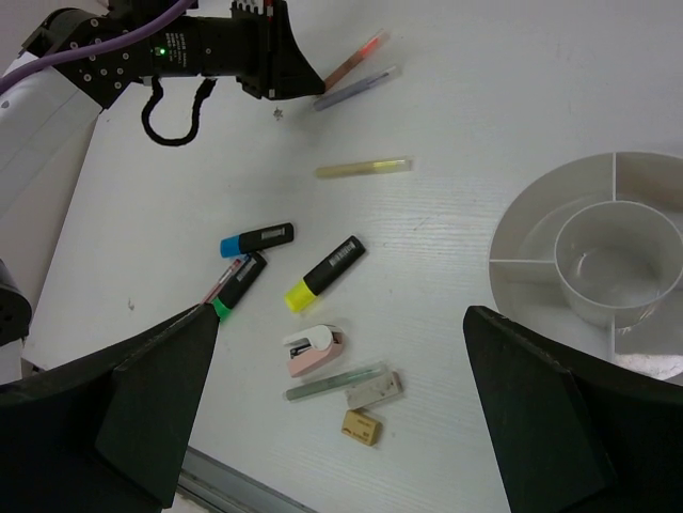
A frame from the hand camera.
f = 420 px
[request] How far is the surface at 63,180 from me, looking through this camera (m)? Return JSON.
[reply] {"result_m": 0.804}
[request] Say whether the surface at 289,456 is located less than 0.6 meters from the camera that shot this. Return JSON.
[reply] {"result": true}
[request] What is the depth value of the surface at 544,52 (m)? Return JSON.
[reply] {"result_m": 0.400}
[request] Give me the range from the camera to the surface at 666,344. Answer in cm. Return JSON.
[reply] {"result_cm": 29.8}
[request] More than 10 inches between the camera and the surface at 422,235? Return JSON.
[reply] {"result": true}
